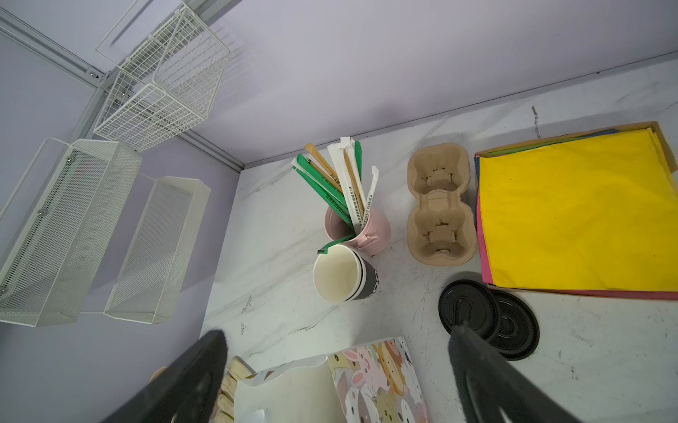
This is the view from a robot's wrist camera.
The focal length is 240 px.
Input: If you read the photo like a line of Hebrew text, does the brown moulded-pulp cup carrier come after or before the middle?
Output: Before.
Input: Nudging the brown moulded-pulp cup carrier sideways with fingers on its left side in the camera's view: toward the gripper or away from the gripper?
Output: Away from the gripper.
